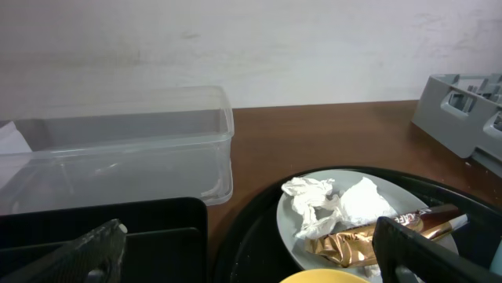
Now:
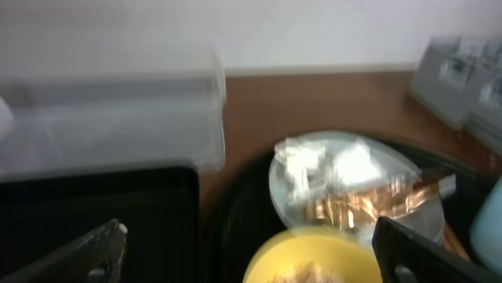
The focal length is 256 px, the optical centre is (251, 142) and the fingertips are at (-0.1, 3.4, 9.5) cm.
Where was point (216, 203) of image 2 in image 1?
[225, 238]
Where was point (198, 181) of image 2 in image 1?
[206, 213]
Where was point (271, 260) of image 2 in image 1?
out of view
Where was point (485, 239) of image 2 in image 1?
out of view
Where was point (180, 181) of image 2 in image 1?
[188, 213]
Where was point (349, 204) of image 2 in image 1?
[358, 235]
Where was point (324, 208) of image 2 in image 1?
[332, 240]
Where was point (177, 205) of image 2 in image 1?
[185, 239]
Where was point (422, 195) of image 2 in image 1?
[432, 230]
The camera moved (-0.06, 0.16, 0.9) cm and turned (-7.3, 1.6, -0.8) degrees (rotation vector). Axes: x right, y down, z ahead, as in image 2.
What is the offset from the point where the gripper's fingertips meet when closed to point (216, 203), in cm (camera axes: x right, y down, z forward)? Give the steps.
Same point in image 1: (225, 238)
Lens distortion: small
Corrected for the turn = (225, 238) rotated by (7.3, -1.6, 0.8) degrees = (218, 202)
Disparity in x = 218 - 216 = 2 px, too small to triangulate
Depth ≈ 27.6 cm
Right of the camera = (x - centre x) × depth / focal length = (216 - 251) × 27.6 / 256 = -3.8 cm
Down from the camera = (y - centre y) × depth / focal length = (203 - 142) × 27.6 / 256 = 6.6 cm
Offset = (right, down, depth) - fingertips = (-3.8, 6.6, 27.6) - (-0.1, 3.4, 9.5) = (-3.7, 3.2, 18.1) cm
Would closing now pinch that exact spot? no
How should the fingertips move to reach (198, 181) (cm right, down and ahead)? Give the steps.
Same point in image 1: (206, 213)
Lens distortion: small
Corrected for the turn = (206, 213) rotated by (7.3, -1.6, 0.8) degrees = (199, 179)
Disparity in y = 179 - 181 = -2 px, too small to triangulate
Depth ≈ 28.2 cm
Right of the camera ≈ -6.0 cm
Down from the camera ≈ 4.3 cm
Offset = (right, down, depth) - fingertips = (-6.0, 4.3, 28.2) - (-0.1, 3.4, 9.5) = (-5.9, 0.9, 18.7) cm
Would closing now pinch that exact spot? no
